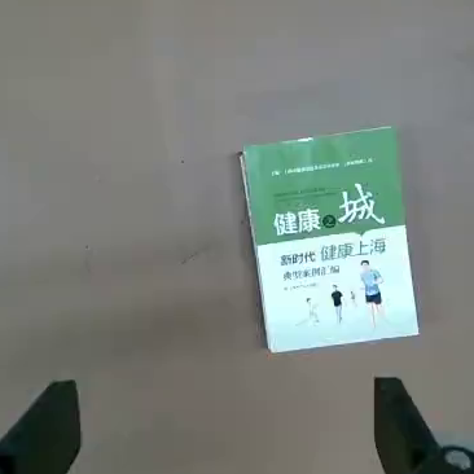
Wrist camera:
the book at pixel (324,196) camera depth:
571 mm
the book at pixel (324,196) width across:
174 mm
